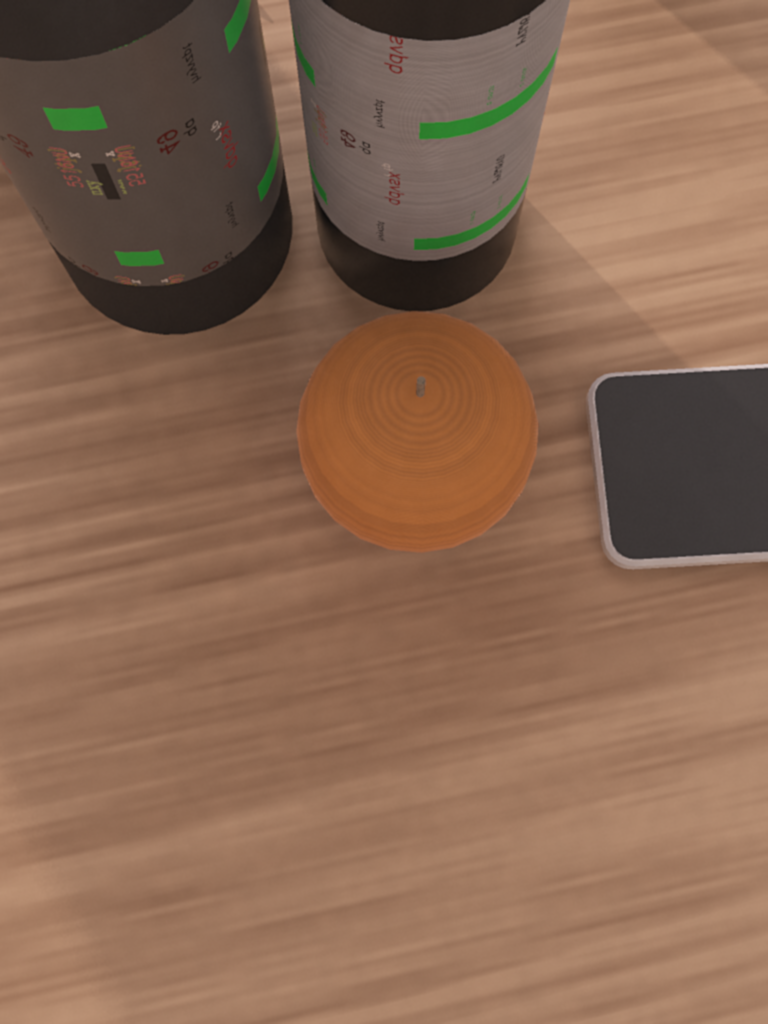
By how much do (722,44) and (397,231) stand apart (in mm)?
183

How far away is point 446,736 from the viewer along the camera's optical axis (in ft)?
1.205

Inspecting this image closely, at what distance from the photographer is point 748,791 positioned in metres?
0.362

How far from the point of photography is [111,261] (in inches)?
13.81

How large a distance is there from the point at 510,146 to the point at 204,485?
15.7cm

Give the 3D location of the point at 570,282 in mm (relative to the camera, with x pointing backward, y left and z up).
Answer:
(-409, -70, 86)

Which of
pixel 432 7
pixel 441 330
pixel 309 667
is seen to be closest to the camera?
pixel 432 7

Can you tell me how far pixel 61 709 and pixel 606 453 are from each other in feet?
0.677

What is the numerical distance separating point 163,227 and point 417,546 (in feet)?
0.408

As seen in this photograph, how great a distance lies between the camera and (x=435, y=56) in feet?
0.875

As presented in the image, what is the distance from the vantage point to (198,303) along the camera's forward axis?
0.384m

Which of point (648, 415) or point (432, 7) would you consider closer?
point (432, 7)

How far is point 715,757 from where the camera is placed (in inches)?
14.38

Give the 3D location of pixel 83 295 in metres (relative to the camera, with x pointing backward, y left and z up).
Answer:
(-0.406, 0.111, 0.080)

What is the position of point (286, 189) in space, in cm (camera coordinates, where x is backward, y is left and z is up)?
(-39.2, 3.5, 11.5)

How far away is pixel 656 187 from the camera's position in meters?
0.419

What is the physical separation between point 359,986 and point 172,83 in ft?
0.892

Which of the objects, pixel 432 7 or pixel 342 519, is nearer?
pixel 432 7

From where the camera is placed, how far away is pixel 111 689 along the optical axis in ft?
1.219

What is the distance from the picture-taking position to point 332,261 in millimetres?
404

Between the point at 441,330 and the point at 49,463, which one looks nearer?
the point at 441,330

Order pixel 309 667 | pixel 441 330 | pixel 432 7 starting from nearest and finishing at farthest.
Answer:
pixel 432 7, pixel 441 330, pixel 309 667

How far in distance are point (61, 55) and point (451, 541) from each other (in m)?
0.174
